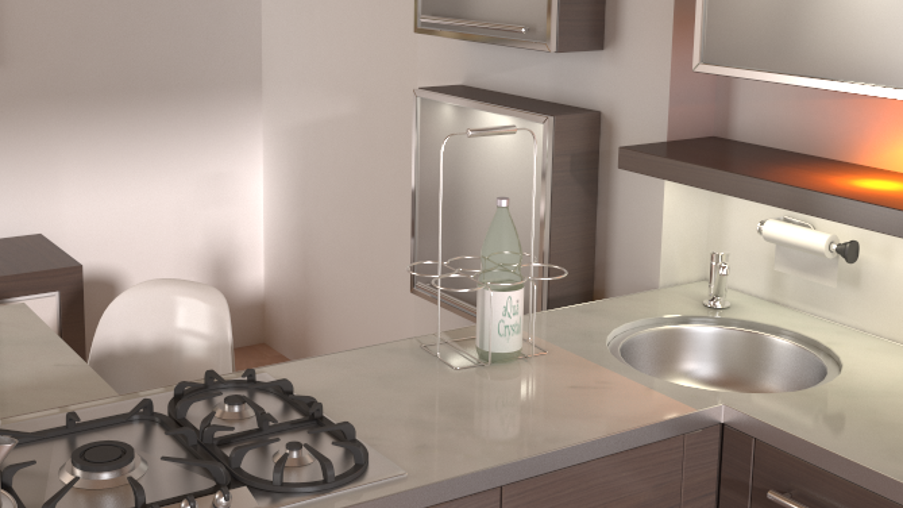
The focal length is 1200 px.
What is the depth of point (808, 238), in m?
2.535
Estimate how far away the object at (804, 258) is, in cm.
256.5
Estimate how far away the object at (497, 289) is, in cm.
232.4
